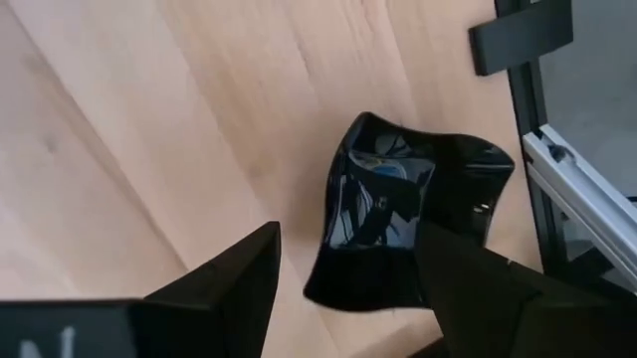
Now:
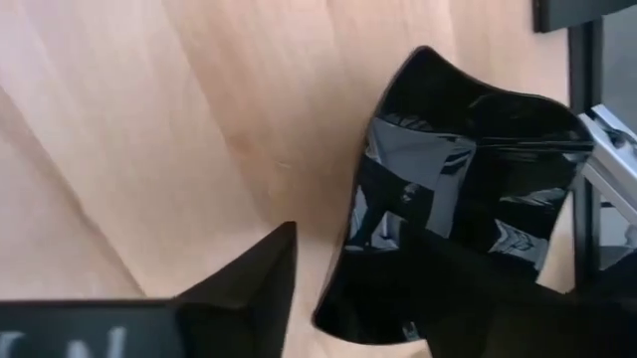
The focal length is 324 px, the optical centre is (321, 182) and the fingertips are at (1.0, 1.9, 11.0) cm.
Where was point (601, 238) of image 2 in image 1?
[565, 234]
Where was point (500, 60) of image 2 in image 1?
[449, 99]
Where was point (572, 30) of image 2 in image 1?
[511, 70]
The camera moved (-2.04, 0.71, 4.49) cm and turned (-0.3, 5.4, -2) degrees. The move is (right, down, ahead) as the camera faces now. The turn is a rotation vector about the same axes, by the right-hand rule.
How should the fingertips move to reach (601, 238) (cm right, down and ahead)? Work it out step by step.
In image 1: (565, 234)
Lens distortion: small
With the camera's turn undone = (565, 234) rotated by (0.3, -5.4, 2) degrees = (518, 237)
Disparity in x = 518 - 601 = -83 px
Pixels from centre = 518 - 321 = 197 px
Depth = (focal length * move right - pixels from centre * move ahead) / disparity = (324 * (-2.04) - 197 * 4.49) / (-83) = (-660.96 - 884.53) / (-83) = -1545.49 / (-83) = 18.6 cm
Right of the camera ≈ 16.3 cm
Down from the camera ≈ 3.3 cm
Offset = (right, down, depth) - fingertips = (16.3, 3.3, 18.6) - (1.0, 1.9, 11.0) = (15.3, 1.4, 7.6) cm
Between the fingers? no
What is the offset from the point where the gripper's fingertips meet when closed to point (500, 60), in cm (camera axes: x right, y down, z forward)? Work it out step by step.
In image 1: (449, 99)
Lens distortion: small
With the camera's turn undone = (449, 99) rotated by (0.3, -5.4, 2) degrees = (418, 104)
Disparity in x = 418 - 500 = -82 px
Pixels from centre = 418 - 321 = 97 px
Depth = (focal length * move right - pixels from centre * move ahead) / disparity = (324 * (-2.04) - 97 * 4.49) / (-82) = (-660.96 - 435.53) / (-82) = -1096.49 / (-82) = 13.4 cm
Right of the camera = (x - centre x) * depth / focal length = (500 - 321) * 13.4 / 324 = 7.4 cm
Down from the camera = (y - centre y) * depth / focal length = (60 - 182) * 13.4 / 324 = -5.0 cm
Offset = (right, down, depth) - fingertips = (7.4, -5.0, 13.4) - (1.0, 1.9, 11.0) = (6.4, -6.9, 2.4) cm
Between the fingers? no
